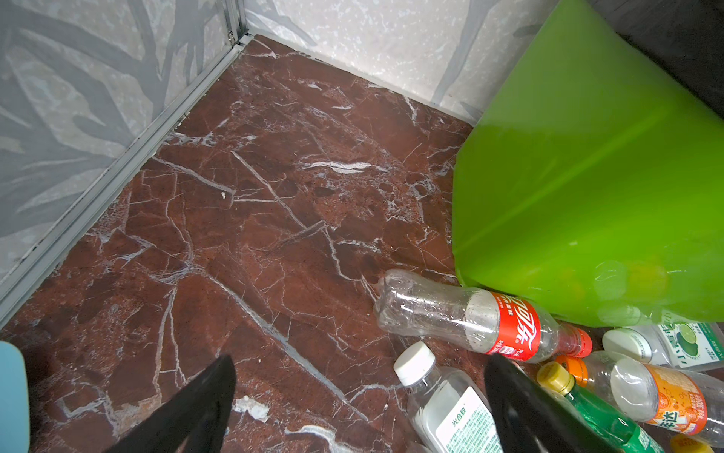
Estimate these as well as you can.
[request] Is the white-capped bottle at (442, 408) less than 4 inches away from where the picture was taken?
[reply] no
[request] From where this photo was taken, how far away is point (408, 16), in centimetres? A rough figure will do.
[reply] 40 centimetres
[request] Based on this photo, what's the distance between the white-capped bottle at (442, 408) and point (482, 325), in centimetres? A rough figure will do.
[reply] 8 centimetres
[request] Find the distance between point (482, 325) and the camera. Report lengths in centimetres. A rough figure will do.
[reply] 25 centimetres
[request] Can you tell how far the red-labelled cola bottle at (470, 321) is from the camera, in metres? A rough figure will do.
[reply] 0.25 metres
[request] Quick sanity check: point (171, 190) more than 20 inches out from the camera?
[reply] no
